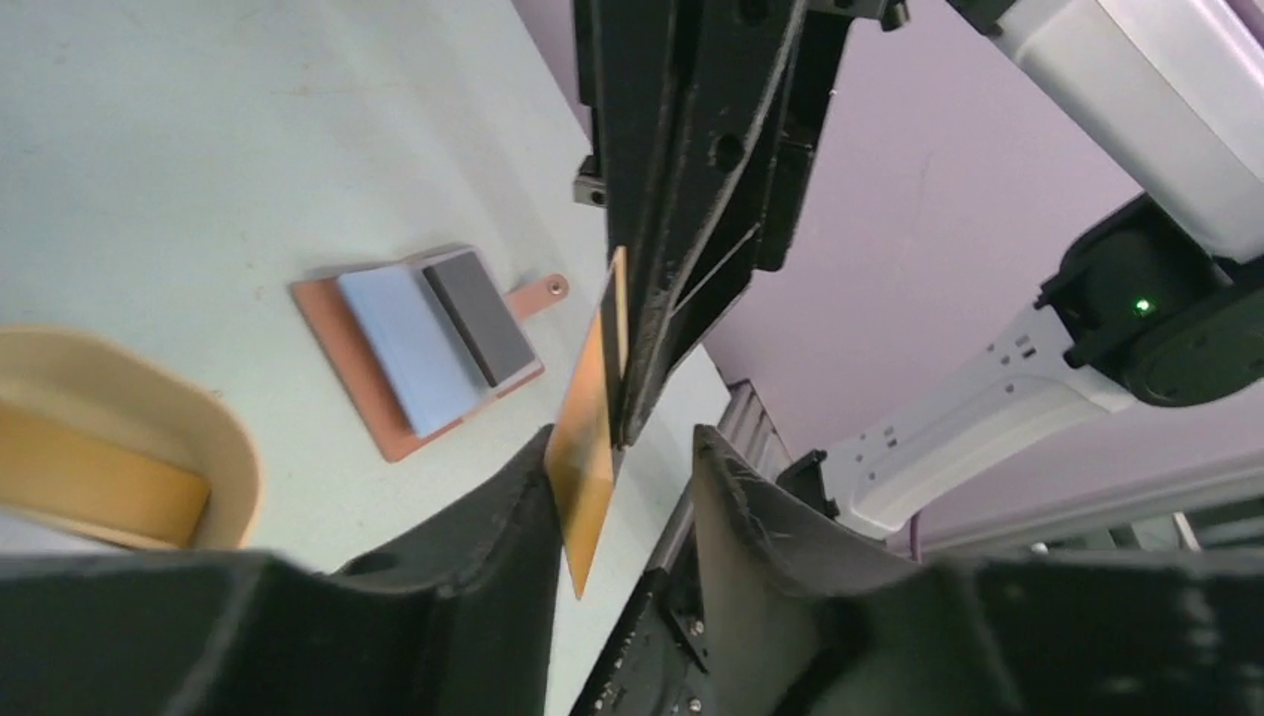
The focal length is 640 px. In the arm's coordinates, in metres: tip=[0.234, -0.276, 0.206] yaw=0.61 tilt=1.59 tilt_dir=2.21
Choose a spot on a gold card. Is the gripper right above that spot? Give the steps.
Gold card: at (582, 455)
Where the gripper would land: (601, 448)
Offset right in the image: about -0.009 m
Offset up in the image: about -0.008 m
Image right, in the arm's axes = (cos(yaw), sin(yaw)) = (cos(0.61), sin(0.61)) = (0.820, 0.573)
Image up, in the arm's axes = (-sin(yaw), cos(yaw)) = (-0.573, 0.820)
Move = offset right * image right + offset up * image up = -0.009 * (0.820, 0.573) + (-0.008) * (-0.573, 0.820) = (-0.003, -0.012) m
New position = tip + move = (0.234, -0.276) + (-0.003, -0.012) = (0.231, -0.288) m
Distance to move = sqrt((-0.003)^2 + (-0.012)^2) = 0.012 m
Lined up (within 0.02 m)? 0.012 < 0.02, so yes
